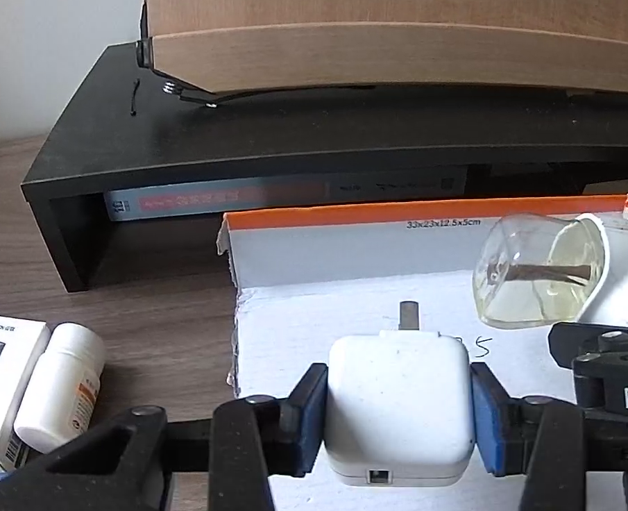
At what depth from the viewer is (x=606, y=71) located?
0.278m

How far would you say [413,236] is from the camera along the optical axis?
0.852 ft

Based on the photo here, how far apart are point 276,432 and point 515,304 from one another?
119mm

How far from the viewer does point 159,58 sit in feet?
0.838

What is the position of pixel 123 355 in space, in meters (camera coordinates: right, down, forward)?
(-0.097, 0.049, 0.246)

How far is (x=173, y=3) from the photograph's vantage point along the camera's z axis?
25.4 cm

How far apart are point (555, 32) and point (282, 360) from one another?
25.3 cm

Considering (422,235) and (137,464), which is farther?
(422,235)

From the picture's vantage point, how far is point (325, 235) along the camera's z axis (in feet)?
0.839

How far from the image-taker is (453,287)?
0.269 m

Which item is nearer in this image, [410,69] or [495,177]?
[410,69]

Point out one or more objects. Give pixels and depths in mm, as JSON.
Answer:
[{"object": "white square charger", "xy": [398, 411], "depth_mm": 127}, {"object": "black monitor riser", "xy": [401, 145], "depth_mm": 245}, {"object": "orange-rimmed white box", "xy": [436, 210], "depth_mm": 252}, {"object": "white pill bottle", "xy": [60, 383], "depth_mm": 199}]

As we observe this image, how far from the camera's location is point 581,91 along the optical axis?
287 mm

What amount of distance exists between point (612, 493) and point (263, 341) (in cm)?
17.3

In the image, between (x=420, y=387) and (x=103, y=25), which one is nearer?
(x=420, y=387)

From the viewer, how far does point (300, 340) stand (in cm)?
24.8

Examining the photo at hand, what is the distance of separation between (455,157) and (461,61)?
6.7 centimetres

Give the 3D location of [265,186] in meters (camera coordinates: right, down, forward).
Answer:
(-0.029, -0.041, 0.307)
